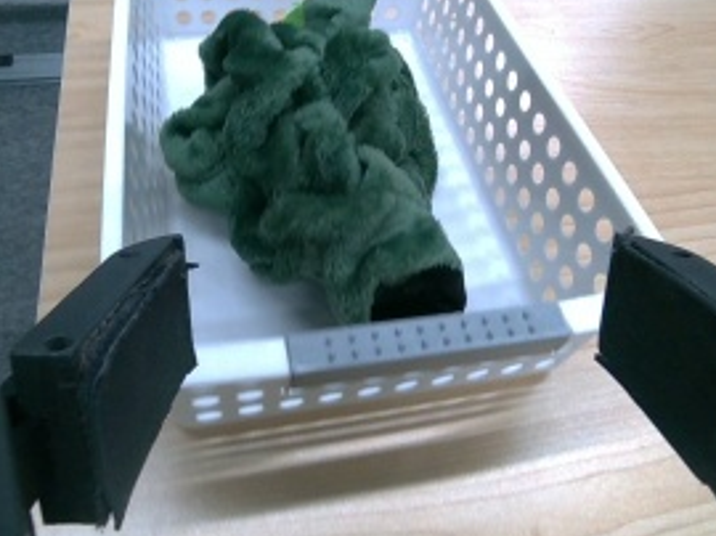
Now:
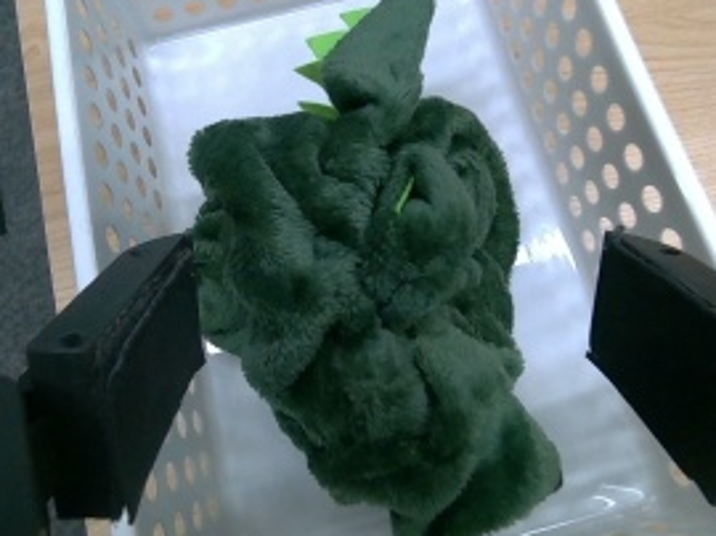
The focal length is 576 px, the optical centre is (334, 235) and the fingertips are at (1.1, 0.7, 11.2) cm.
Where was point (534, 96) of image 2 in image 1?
[458, 107]
